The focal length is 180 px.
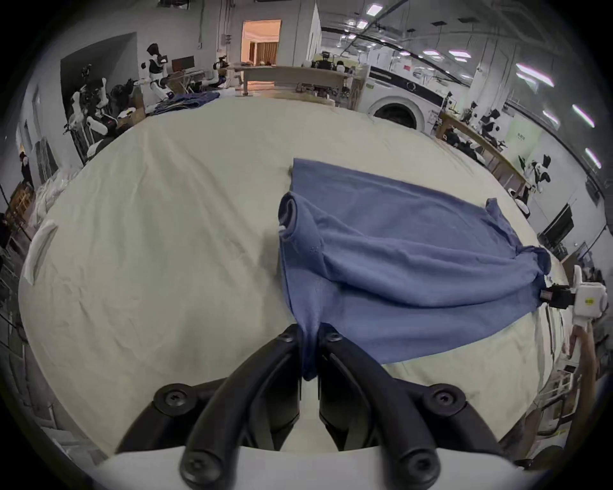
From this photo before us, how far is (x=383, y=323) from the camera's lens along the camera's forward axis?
0.486ft

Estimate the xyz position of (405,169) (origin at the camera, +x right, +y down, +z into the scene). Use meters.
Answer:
(0.223, -0.173, 0.349)

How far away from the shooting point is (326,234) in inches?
7.22

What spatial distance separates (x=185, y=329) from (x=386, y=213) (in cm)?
26.5

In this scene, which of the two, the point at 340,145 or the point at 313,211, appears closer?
the point at 313,211

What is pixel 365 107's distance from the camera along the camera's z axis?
0.94m

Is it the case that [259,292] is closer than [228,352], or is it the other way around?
[228,352]

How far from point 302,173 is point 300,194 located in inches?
1.86

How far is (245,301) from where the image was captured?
0.492ft

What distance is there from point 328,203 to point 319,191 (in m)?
0.02

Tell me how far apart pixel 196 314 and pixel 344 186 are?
0.24m

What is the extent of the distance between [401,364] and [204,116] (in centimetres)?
70.9

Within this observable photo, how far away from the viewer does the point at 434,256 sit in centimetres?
19.1

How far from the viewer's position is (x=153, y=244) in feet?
0.53

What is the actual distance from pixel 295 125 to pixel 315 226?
14.78 inches

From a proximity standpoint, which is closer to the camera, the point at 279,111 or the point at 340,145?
the point at 340,145

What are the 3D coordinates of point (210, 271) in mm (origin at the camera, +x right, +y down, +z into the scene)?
(-92, 25, 159)

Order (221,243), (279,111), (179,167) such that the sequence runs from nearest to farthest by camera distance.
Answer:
(221,243) → (179,167) → (279,111)

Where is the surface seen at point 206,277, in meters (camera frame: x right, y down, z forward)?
(-0.096, 0.031, 0.155)

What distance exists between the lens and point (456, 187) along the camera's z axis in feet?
1.21

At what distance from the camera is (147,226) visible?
0.17 metres

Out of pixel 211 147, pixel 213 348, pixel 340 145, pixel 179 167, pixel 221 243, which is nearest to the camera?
pixel 213 348

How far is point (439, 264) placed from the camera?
18.1 centimetres
